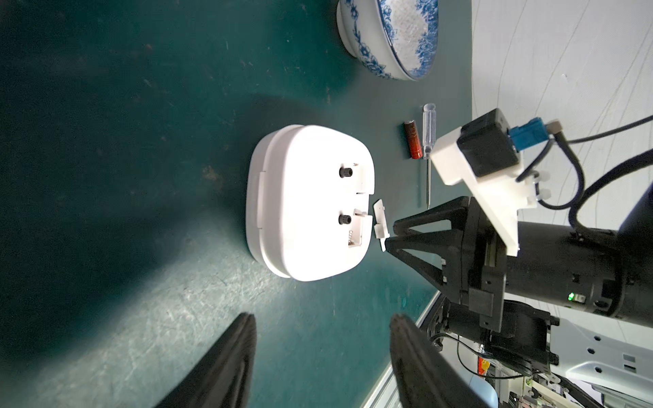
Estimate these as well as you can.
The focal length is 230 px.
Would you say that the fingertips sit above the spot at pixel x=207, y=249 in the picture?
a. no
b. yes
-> a.
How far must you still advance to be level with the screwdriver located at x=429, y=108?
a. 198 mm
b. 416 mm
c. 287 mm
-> c.
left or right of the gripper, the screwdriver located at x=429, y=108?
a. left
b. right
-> b.
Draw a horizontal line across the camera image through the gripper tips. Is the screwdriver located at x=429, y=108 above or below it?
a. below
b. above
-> b.
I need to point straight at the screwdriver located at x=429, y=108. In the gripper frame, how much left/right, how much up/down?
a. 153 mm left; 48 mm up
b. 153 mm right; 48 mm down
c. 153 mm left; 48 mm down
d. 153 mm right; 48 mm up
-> d.
